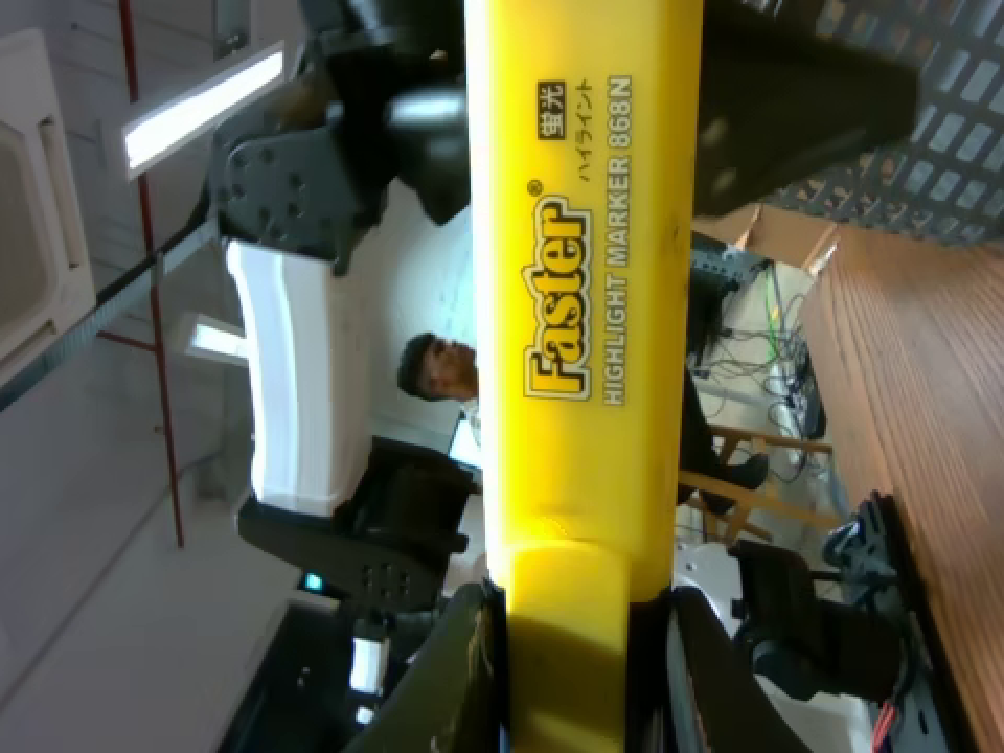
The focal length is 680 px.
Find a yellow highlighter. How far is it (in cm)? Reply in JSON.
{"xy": [582, 65], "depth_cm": 7.0}
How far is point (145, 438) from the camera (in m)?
4.05
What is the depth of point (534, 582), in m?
0.08
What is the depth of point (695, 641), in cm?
7.5
